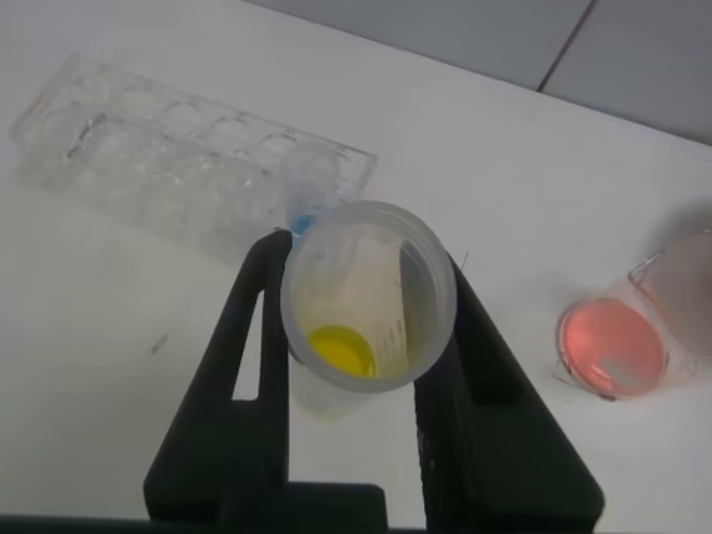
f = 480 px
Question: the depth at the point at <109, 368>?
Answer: 0.313 meters.

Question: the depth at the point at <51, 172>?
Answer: 0.369 meters.

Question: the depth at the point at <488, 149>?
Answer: 0.421 meters.

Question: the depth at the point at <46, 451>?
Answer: 0.290 meters.

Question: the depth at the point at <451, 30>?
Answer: 0.427 meters.

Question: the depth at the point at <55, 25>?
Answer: 0.430 meters.

